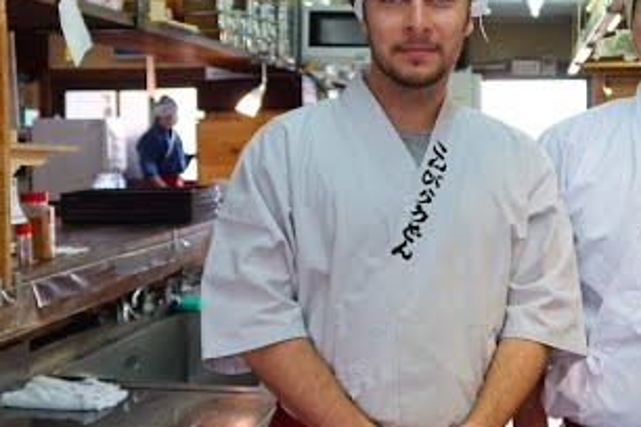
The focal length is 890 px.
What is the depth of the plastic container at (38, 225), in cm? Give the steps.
Opposite edges: (34, 190), (50, 259)
Actual size ≈ 17.8 cm
Size in pixels = √((50 − 34)² + (259 − 190)²) = 71 px
Distance = focal length × actual size / size in pixels = 890 × 17.8 / 71 = 223.1 cm
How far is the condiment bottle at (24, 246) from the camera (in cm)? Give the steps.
Opposite edges: (22, 221), (24, 266)
Actual size ≈ 10.5 cm
Size in pixels = √((24 − 22)² + (266 − 221)²) = 45 px
Distance = focal length × actual size / size in pixels = 890 × 10.5 / 45 = 207.7 cm
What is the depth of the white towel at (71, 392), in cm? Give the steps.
Opposite edges: (5, 392), (126, 398)
Actual size ≈ 31.2 cm
Size in pixels = √((126 − 5)² + (398 − 392)²) = 121 px
Distance = focal length × actual size / size in pixels = 890 × 31.2 / 121 = 229.5 cm
